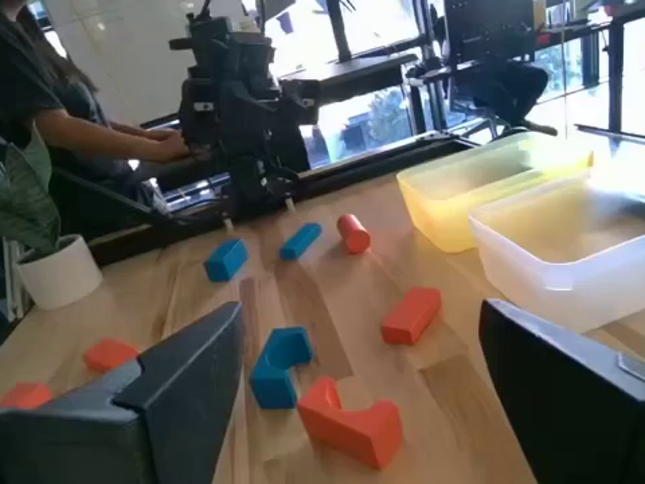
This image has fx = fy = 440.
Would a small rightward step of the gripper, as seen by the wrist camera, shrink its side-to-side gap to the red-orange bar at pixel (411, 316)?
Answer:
yes
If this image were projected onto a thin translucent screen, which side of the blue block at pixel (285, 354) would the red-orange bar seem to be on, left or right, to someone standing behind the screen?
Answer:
left
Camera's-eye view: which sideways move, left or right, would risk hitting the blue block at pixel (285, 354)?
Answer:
left
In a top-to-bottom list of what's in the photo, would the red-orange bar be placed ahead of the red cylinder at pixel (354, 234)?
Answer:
no
